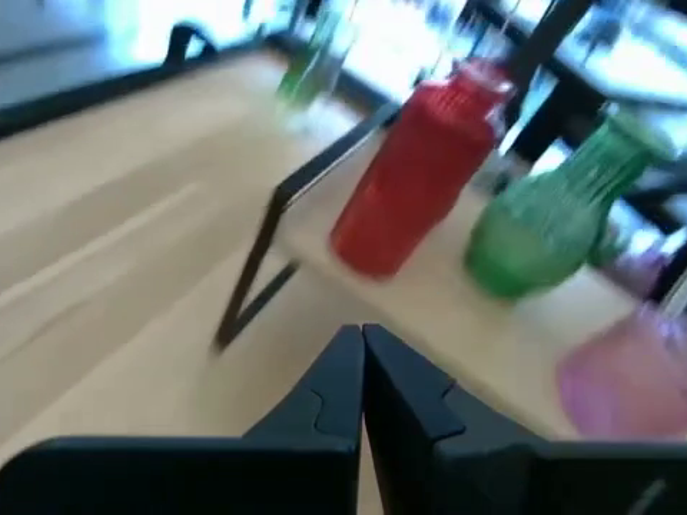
Input: What distance is the point at (473, 356) from the camera at? Use centimetres.
Output: 29.4
Input: How far away from the viewer does the point at (55, 32) sit? Use centimetres.
Output: 198.0
Input: Next: the point at (309, 50) or the point at (627, 77), which is closer to the camera?
Output: point at (309, 50)
Input: Estimate the true distance between the point at (309, 50) and the point at (55, 32). Use centimetres.
Output: 192.7
Input: Find the distance between the point at (10, 427) and the camera. Use centimetres.
Output: 28.4
Input: Please tell me the depth of the point at (173, 421) as seen from the camera. Use centimetres.
Output: 33.2
Input: How far away does the point at (248, 332) sit from the point where this was shot? Use centimetres.
Output: 41.0
Input: Can you measure the point at (248, 332) to the point at (473, 356)? Use centimetres.
Output: 20.2
